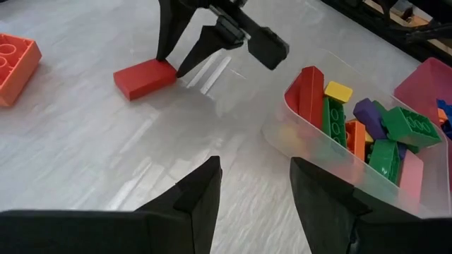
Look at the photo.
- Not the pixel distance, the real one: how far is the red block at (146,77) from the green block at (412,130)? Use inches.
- 10.9in
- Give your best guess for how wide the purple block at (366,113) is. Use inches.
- 0.8in
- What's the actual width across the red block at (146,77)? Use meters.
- 0.034m
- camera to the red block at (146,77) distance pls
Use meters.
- 0.244m
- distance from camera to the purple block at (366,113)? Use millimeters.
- 250mm
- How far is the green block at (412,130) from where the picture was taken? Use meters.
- 0.225m
